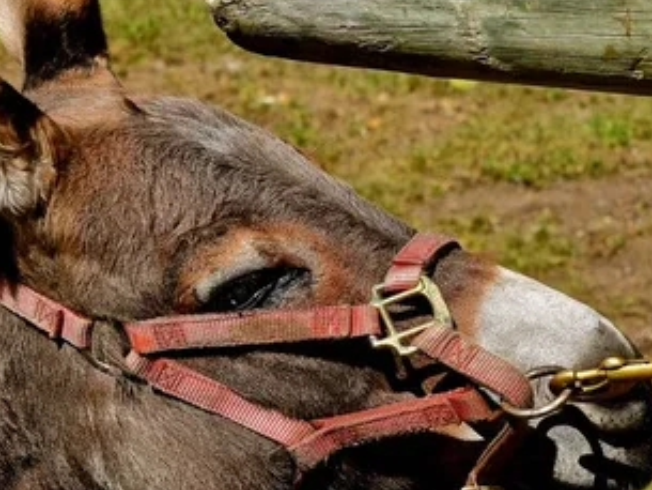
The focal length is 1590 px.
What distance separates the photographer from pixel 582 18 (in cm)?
266

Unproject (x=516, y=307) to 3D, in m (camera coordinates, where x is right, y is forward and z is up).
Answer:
(0.33, 2.77, -0.11)

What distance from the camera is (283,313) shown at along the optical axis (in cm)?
277

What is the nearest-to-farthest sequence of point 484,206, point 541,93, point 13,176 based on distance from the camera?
1. point 13,176
2. point 484,206
3. point 541,93

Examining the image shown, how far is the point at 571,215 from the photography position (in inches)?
271

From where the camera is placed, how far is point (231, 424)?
9.29 ft

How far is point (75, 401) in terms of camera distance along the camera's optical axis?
9.28 ft

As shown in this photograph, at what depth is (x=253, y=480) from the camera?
9.33 feet

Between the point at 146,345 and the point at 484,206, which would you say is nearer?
the point at 146,345

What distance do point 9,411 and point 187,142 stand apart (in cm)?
57

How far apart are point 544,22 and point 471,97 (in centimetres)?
566

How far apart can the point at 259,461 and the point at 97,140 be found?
2.09ft

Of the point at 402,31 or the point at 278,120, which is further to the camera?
the point at 278,120

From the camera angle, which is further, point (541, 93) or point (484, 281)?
point (541, 93)

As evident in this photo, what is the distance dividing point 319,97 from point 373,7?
17.7 ft

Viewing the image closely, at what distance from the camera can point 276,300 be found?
9.19ft

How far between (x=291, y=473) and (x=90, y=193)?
612 millimetres

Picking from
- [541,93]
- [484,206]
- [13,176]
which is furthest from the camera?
[541,93]

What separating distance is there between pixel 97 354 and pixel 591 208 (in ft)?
14.6

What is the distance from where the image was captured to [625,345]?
9.18ft

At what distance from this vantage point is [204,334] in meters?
2.77

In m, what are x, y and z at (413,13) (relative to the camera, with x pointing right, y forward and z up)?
(0.16, 2.84, 0.41)

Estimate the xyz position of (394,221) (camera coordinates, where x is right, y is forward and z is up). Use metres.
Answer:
(0.13, 2.93, 0.04)
